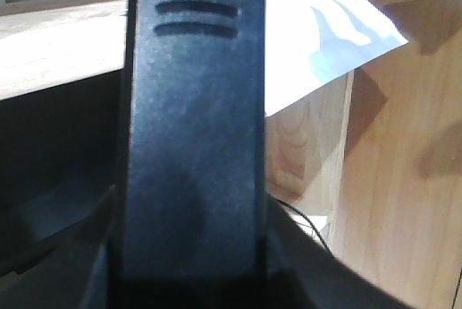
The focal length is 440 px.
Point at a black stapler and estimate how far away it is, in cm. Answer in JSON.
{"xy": [192, 106], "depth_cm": 9.1}
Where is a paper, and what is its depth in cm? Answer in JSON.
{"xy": [313, 42], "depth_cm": 46.4}
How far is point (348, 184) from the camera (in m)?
0.766
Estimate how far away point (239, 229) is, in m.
0.090
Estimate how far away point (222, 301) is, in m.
0.088
